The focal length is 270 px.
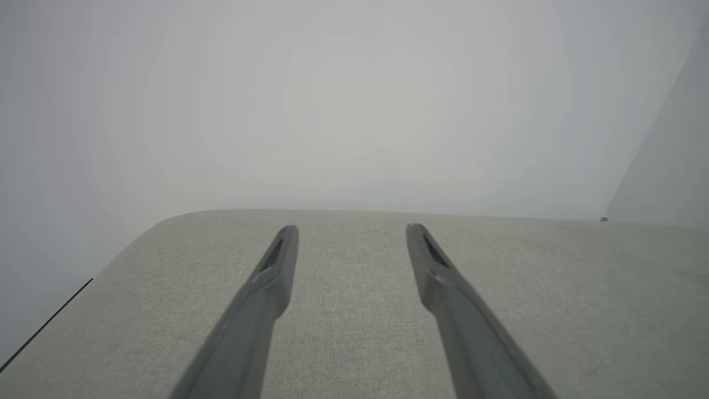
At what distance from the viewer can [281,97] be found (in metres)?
0.53

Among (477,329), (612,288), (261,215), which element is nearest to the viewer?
(477,329)

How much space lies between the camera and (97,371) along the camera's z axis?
21.4 centimetres

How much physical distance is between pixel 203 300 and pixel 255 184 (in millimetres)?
342

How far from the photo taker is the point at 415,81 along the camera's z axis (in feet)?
1.75

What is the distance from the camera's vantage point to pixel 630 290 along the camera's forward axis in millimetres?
301

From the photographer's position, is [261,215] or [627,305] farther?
[261,215]

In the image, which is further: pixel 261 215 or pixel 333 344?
pixel 261 215

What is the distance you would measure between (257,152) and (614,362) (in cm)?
59.5

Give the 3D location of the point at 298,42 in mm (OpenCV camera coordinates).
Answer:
(-94, -264, 488)

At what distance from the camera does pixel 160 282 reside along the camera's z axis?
12.06 inches

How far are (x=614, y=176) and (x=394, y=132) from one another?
0.59m

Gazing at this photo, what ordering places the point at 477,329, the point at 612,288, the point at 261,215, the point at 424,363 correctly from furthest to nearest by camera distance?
1. the point at 261,215
2. the point at 612,288
3. the point at 424,363
4. the point at 477,329

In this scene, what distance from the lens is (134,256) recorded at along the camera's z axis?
1.177ft

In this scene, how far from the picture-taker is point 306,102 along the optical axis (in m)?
0.54

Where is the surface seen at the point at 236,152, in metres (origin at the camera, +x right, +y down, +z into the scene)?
(-0.237, -0.078, 0.563)

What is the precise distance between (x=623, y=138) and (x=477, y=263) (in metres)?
0.61

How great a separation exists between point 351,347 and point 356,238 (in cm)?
16.4

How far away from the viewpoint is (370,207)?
0.64 m

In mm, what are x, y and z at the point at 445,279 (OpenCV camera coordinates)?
(26, 25, 74)

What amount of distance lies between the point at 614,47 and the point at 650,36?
0.09 metres

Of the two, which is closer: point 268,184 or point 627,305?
point 627,305

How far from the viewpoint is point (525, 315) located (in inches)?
10.45
